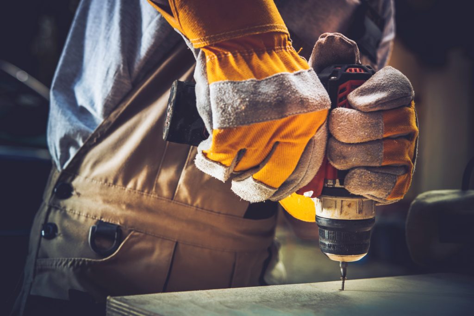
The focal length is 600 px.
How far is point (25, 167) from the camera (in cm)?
80.5
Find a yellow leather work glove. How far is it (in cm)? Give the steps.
Location: (368, 133)
Opposite edges: (355, 44), (365, 196)
Apparent size = sqrt((365 - 355)^2 + (196 - 44)^2) = 152 px
Actual size: about 12.8 cm
Depth = focal length * actual size / apparent size = 600 * 12.8 / 152 = 50.5 cm
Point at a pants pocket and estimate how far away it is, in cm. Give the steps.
Location: (107, 271)
Opposite edges: (33, 282), (171, 258)
Apparent size = sqrt((171 - 33)^2 + (282 - 258)^2) = 140 px
Actual size: about 14.0 cm
Depth = focal length * actual size / apparent size = 600 * 14.0 / 140 = 60.0 cm
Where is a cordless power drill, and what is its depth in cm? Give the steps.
Location: (333, 199)
Opposite edges: (174, 81), (373, 223)
Apparent size = sqrt((373 - 174)^2 + (223 - 81)^2) = 244 px
Actual size: about 21.4 cm
Depth = focal length * actual size / apparent size = 600 * 21.4 / 244 = 52.6 cm
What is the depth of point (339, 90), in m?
0.519
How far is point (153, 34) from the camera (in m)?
0.589
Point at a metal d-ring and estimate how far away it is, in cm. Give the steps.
Location: (106, 234)
Opposite edges: (102, 256), (106, 222)
Apparent size = sqrt((106 - 102)^2 + (256 - 222)^2) = 34 px
Actual size: about 3.4 cm
Depth = focal length * actual size / apparent size = 600 * 3.4 / 34 = 60.0 cm
